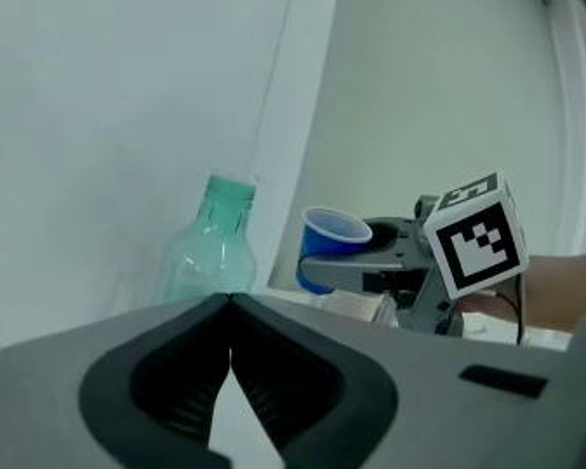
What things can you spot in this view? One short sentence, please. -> I can see a greenish see-through bottle, a blue cup, gripper jaws, a cube with black-and-white markers, and part of someone's arm.
What's the range from the camera to the point at (383, 273)? -> 22.5 cm
Range to the point at (134, 148)? -> 36.4 cm
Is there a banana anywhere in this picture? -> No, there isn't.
Which one's nearer, the point at (25, 230) or the point at (456, 263)? -> the point at (456, 263)
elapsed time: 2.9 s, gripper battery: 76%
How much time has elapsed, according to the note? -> 2.9 s
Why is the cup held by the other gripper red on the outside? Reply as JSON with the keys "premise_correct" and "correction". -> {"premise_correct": false, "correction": "The cup is blue on the outside, not red."}
Please tell me the depth of the bottle @ (216, 240) as seen from the camera. -> 31.3 cm
